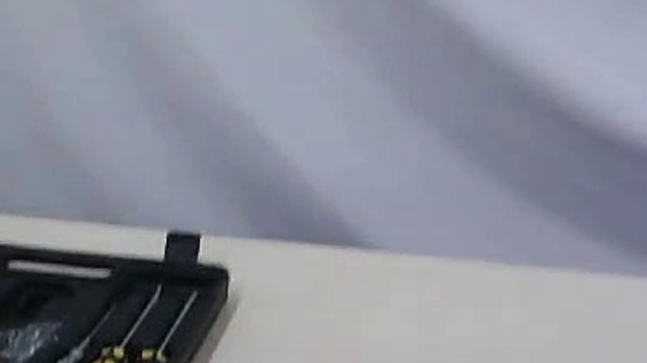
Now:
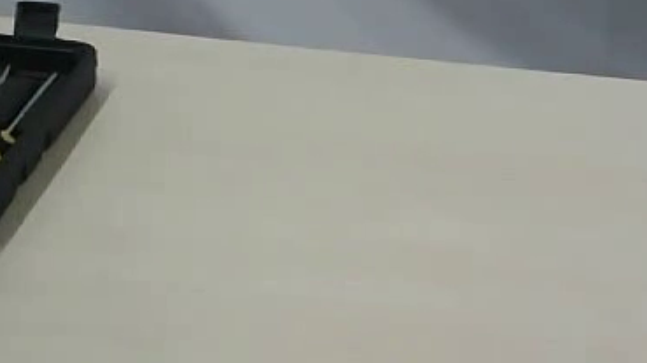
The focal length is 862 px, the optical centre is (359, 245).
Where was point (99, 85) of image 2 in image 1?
[230, 297]
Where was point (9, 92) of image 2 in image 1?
[161, 311]
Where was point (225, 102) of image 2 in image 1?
[333, 309]
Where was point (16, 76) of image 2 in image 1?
[166, 294]
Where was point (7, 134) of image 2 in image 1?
[161, 353]
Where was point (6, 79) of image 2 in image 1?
[158, 299]
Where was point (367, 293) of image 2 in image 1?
out of view
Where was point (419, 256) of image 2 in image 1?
out of view
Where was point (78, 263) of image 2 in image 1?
out of view
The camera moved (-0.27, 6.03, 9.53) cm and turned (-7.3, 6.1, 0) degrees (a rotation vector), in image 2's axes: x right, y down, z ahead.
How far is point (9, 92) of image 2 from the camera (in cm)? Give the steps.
In image 1: (161, 311)
Lens distortion: small
Without the rotation = (161, 311) rotated by (7.3, -6.1, 0) degrees = (62, 201)
Shift in y = 201 - 92 = 109 px
Pixels from centre = 201 - 245 = -44 px
Depth = (focal length * move down - pixels from centre * move ahead) / shift = (862 * 6.03 - (-44) * 9.53) / 109 = (5197.86 - (-419.32)) / 109 = 5617.18 / 109 = 51.5 cm
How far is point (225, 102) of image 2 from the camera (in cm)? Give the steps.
In image 1: (333, 309)
Lens distortion: small
Without the rotation = (333, 309) rotated by (7.3, -6.1, 0) degrees = (240, 199)
Shift in y = 199 - 102 = 97 px
Pixels from centre = 199 - 245 = -46 px
Depth = (focal length * move down - pixels from centre * move ahead) / shift = (862 * 6.03 - (-46) * 9.53) / 97 = (5197.86 - (-438.38)) / 97 = 5636.24 / 97 = 58.1 cm
